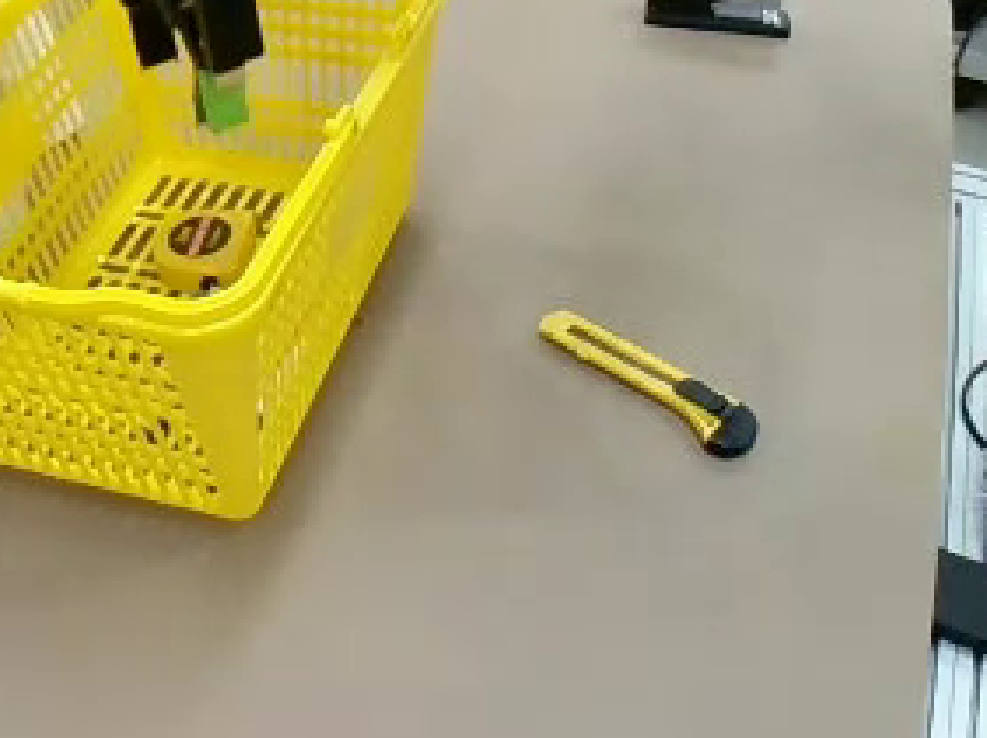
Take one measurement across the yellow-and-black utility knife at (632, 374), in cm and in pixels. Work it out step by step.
Real span ≈ 14.2 cm
Endpoints: (544, 323), (750, 443)
Span in pixels = √((750 − 544)² + (443 − 323)²) = 238 px
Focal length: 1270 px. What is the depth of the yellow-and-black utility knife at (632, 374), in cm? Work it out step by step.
Depth = focal length × real span ÷ span in pixels = 1270 × 14.2 ÷ 238 = 75.8 cm
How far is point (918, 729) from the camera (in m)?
0.586
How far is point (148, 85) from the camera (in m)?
0.790
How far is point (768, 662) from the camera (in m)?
0.609
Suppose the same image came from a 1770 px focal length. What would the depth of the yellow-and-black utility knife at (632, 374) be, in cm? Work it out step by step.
Depth = focal length × real span ÷ span in pixels = 1770 × 14.2 ÷ 238 = 105.6 cm
